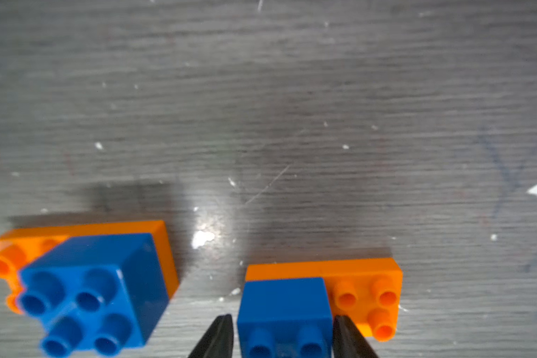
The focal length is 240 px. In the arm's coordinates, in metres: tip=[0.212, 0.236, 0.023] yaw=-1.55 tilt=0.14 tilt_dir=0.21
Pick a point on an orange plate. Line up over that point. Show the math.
Orange plate: pixel (363, 293)
Going straight down, the gripper lands at: (292, 326)
Gap right in the image ≈ 0.027 m
Gap up in the image ≈ 0.013 m
Image right, in the arm's axes = (cos(yaw), sin(yaw)) = (cos(-1.55), sin(-1.55)) = (0.021, -1.000)
Image up, in the arm's axes = (-sin(yaw), cos(yaw)) = (1.000, 0.021)
Move = gap right × image right + gap up × image up = 0.027 × (0.021, -1.000) + 0.013 × (1.000, 0.021) = (0.014, -0.027) m
Goal = tip + move = (0.212, 0.236) + (0.014, -0.027) = (0.226, 0.209) m
Length of the move = √(0.014² + (-0.027)²) = 0.030 m
Lined up before moving (within 0.02 m)? 0.030 ≥ 0.02, so no
